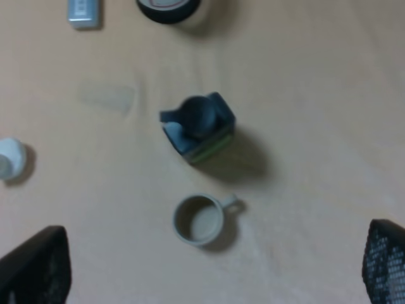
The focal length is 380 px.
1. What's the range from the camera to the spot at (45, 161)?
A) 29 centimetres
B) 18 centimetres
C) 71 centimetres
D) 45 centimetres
D
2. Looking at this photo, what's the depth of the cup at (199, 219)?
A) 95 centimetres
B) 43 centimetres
B
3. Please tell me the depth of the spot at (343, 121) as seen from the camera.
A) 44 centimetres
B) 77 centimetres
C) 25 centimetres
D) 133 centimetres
A
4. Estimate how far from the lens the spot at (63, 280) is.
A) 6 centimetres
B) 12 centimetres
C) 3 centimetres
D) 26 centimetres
B
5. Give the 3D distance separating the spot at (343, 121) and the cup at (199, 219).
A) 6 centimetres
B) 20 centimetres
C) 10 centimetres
B
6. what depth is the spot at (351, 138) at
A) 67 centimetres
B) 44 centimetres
B
